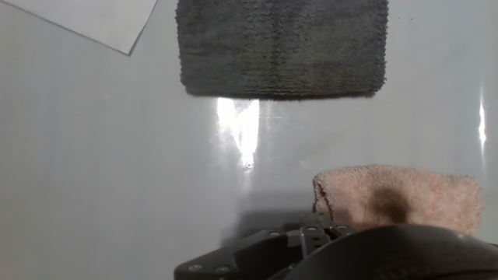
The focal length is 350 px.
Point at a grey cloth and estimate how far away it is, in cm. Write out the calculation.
Location: (272, 49)
Opposite edges: (180, 49), (384, 49)
Span in the image = 384 - 180 = 204 px
Physical span ≈ 18.3 cm
Distance = focal length × physical span / span in the image = 350 × 18.3 / 204 = 31.4 cm
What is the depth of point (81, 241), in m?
0.346
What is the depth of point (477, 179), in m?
0.355
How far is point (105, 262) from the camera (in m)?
0.345
